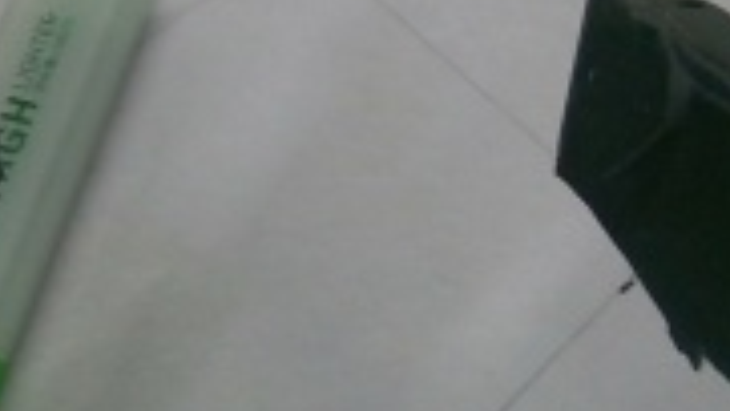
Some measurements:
The surface at (296, 396) is at a depth of 146 mm.
In the real scene, the surface at (78, 368) and the surface at (530, 106) are separated by 94 mm, point to point.
In camera coordinates, the surface at (510, 102) has a depth of 170 mm.
From where the picture was taken, the surface at (530, 106) is about 170 mm away.
